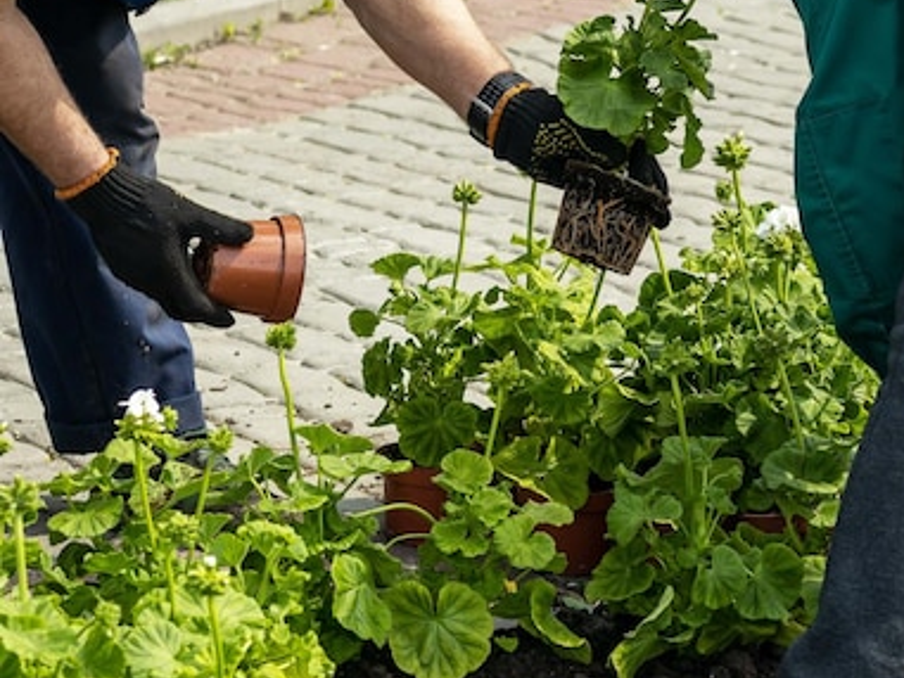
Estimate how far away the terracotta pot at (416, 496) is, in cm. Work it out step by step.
Opposite edges: (414, 466), (414, 536)
Real size ≈ 11.0 cm
Size in pixels = 536 - 466 = 70 px
Focal length ≈ 2400 px
Depth = focal length × real size / size in pixels = 2400 × 11.0 / 70 = 377.1 cm
